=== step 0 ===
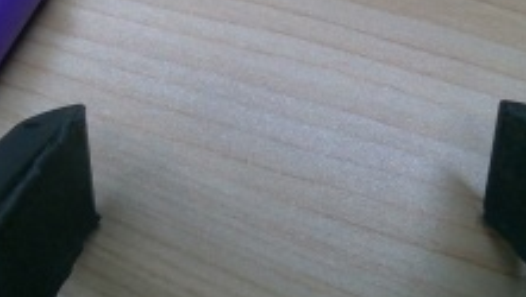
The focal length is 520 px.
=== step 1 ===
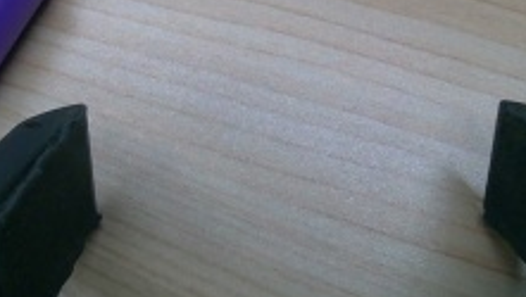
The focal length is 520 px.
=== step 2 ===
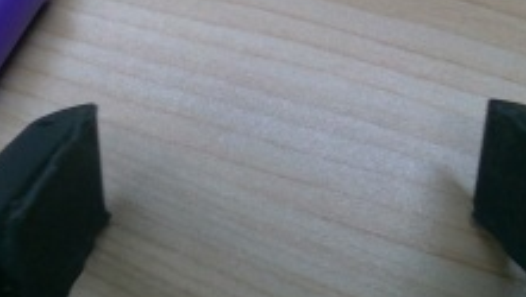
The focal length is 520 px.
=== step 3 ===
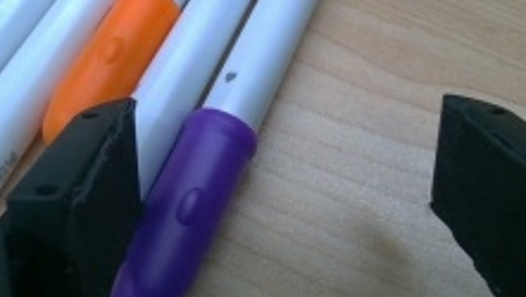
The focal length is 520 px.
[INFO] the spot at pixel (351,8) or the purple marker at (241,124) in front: purple marker at (241,124)
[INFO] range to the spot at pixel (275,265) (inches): 4.7
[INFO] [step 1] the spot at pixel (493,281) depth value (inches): 4.0
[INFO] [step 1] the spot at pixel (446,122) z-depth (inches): 4.5
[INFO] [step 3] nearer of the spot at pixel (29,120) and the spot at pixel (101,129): spot at pixel (101,129)
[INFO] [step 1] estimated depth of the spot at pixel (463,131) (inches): 4.4
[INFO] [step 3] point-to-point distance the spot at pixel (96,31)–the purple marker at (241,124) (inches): 1.7
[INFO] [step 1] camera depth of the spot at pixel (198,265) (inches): 3.9
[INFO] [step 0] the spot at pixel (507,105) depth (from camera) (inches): 3.3
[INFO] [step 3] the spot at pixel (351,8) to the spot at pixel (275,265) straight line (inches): 3.0
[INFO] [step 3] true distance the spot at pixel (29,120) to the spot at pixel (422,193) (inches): 3.7
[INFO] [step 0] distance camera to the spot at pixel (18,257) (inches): 2.5
